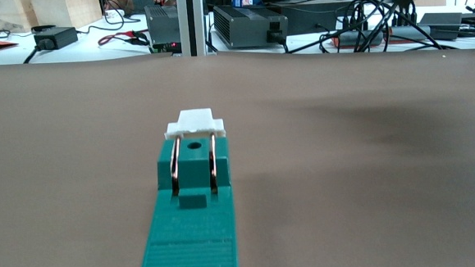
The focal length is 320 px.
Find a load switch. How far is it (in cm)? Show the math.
Pixel: (191, 232)
Endpoints: (151, 223), (235, 217)
Size in the image = √((235 - 151)² + (223 - 217)²) = 84 px
Actual size ≈ 4.1 cm
Depth = focal length × actual size / size in the image = 320 × 4.1 / 84 = 15.6 cm
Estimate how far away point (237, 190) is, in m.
0.227
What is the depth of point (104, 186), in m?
0.235
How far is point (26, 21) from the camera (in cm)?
84.0
